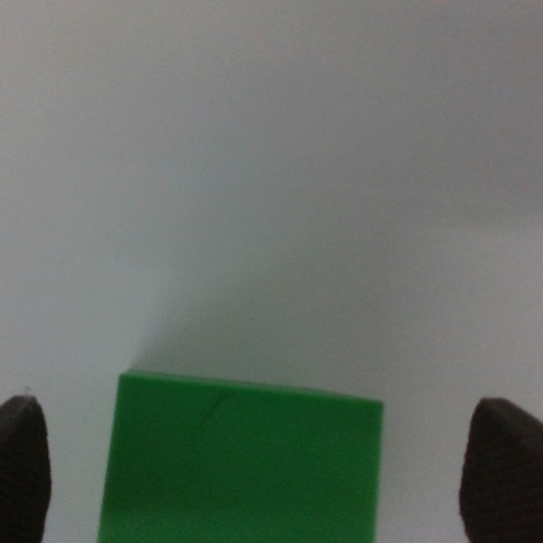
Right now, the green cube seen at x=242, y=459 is 1.7 cm from the gripper tips.
